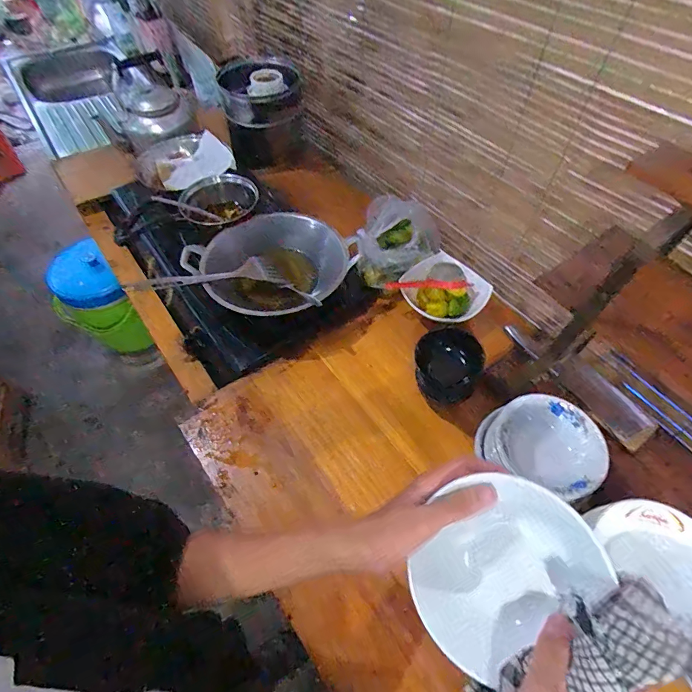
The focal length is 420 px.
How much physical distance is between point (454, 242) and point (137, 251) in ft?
2.289

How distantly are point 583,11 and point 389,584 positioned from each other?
3.353 ft

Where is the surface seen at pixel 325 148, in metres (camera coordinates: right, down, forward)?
(-0.057, -0.536, 1.138)

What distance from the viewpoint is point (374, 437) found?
2.348 feet

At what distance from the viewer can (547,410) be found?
2.129 feet

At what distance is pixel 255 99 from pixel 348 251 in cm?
47.2

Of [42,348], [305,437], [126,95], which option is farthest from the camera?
[42,348]

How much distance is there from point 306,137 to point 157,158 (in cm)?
37.8

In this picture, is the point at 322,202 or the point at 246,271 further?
the point at 322,202

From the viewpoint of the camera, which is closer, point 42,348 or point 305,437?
point 305,437

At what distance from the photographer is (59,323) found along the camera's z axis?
1.473 metres

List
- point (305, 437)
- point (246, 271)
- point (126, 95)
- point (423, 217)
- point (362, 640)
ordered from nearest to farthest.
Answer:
point (362, 640) → point (305, 437) → point (246, 271) → point (423, 217) → point (126, 95)

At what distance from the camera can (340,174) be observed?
3.998ft

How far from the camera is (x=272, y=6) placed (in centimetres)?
120.3

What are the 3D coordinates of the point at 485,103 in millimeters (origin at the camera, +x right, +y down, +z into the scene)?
(315, -549, 949)

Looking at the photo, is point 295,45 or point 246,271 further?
point 295,45

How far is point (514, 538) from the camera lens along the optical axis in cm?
36.2

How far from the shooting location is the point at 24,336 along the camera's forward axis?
1.478 m

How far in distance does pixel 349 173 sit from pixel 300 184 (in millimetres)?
144

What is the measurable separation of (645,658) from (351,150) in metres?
1.176

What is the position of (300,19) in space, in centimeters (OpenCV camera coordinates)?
(-11.2, -81.2, 104.5)

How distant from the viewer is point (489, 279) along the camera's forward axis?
95.8 centimetres

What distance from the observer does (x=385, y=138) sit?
3.668ft
